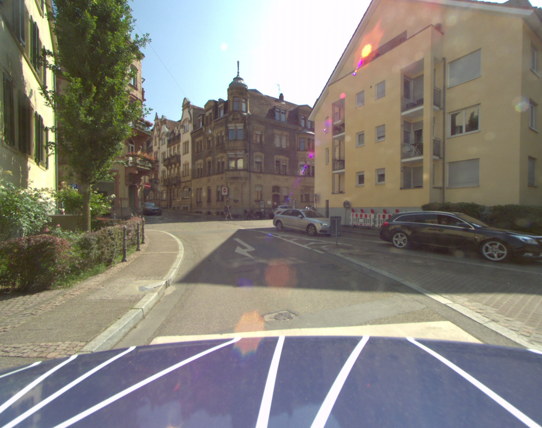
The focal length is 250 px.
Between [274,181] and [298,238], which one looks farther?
[274,181]

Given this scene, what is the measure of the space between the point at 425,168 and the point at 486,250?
24.7 ft

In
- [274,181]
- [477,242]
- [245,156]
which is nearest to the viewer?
[477,242]

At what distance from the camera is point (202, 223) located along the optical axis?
70.1 feet

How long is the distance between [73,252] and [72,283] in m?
0.60

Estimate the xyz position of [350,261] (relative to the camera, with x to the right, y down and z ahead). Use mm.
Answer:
(2348, 1405, 7192)

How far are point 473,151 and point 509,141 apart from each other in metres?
1.43

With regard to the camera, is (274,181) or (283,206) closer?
(283,206)

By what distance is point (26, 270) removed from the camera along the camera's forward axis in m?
4.11

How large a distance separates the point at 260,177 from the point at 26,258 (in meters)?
26.7

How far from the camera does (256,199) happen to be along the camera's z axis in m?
30.2

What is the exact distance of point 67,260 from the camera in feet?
15.3

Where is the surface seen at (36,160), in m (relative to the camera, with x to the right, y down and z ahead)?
(-8.84, -2.05, 9.84)

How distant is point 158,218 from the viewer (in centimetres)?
2718

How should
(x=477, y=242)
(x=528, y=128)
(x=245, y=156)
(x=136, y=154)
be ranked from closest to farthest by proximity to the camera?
(x=477, y=242) → (x=528, y=128) → (x=136, y=154) → (x=245, y=156)

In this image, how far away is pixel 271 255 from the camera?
850 cm

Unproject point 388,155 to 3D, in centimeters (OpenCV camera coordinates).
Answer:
(732, -359, 1502)

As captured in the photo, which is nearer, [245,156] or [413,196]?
[413,196]

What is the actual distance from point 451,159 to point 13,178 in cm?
1846

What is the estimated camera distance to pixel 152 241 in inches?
432

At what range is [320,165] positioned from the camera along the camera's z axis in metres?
22.4

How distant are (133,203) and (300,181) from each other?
19634mm

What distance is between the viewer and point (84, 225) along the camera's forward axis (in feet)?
29.7
